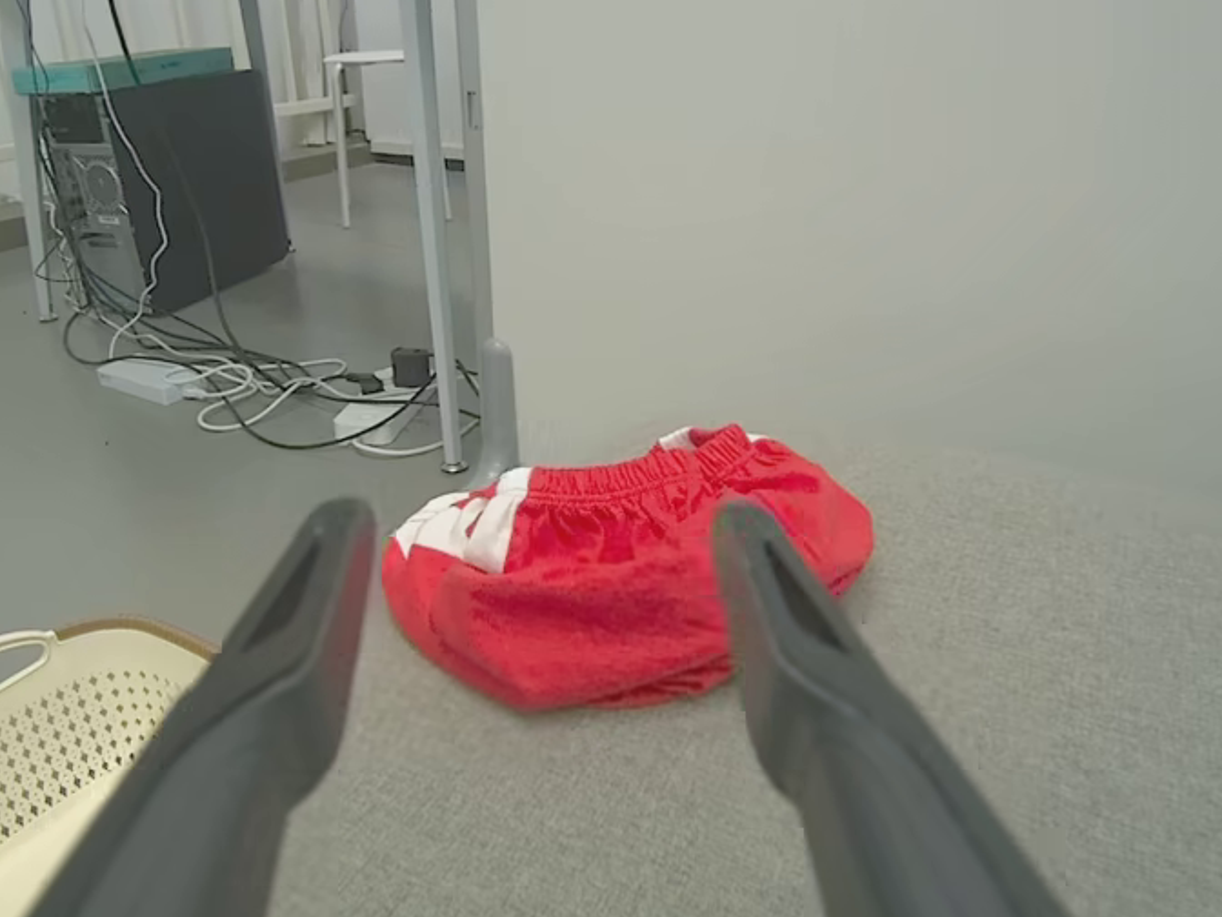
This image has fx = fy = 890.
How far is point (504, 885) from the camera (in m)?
0.257
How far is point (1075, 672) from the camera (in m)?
0.315
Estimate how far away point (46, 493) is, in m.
1.264
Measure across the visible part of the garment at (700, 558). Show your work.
True size: about 19.4 cm
Edge pixels: (402, 631), (872, 517)
Size in pixels = sqrt((872 - 402)^2 + (631 - 517)^2) = 484 px
